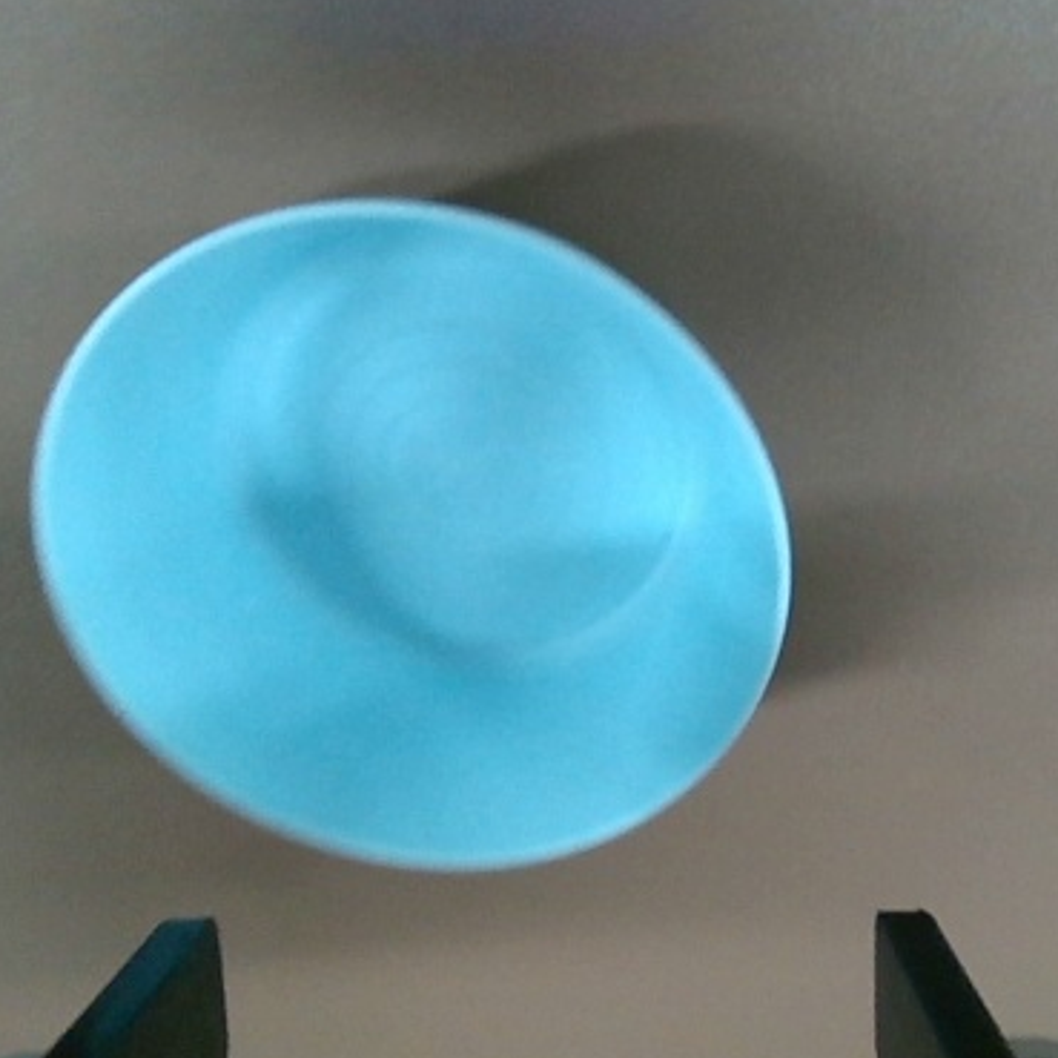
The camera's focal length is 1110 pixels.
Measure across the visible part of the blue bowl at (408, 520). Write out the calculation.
Actual size ≈ 12.1 cm
Opposite edges: (54, 390), (768, 676)
Size in pixels = √((768 - 54)² + (676 - 390)²) = 769 px
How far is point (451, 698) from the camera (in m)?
0.229
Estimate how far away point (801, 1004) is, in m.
0.280
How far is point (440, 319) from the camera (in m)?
0.203
